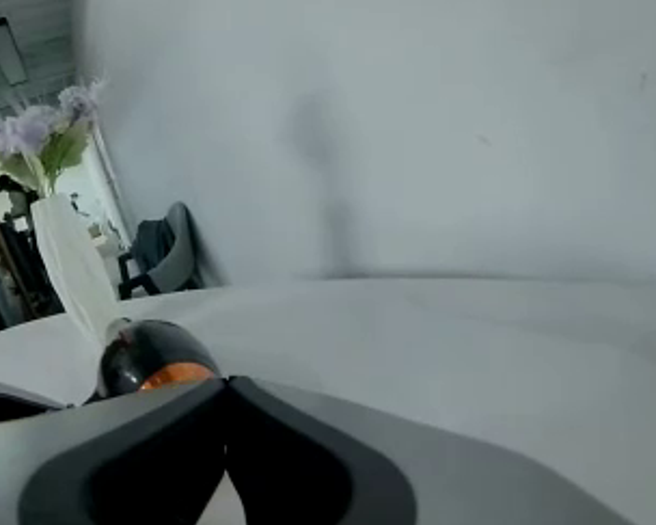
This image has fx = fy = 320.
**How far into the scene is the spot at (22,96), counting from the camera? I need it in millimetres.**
2369 millimetres from the camera.

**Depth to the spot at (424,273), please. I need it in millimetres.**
Roughly 481 millimetres.

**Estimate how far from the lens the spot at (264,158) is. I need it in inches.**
The depth is 25.7 inches.

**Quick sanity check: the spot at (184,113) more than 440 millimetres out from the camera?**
Yep.

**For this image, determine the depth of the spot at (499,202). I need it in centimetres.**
It's 36.0 centimetres away.

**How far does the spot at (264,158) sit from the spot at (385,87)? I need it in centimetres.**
Somewhere around 33.6 centimetres.

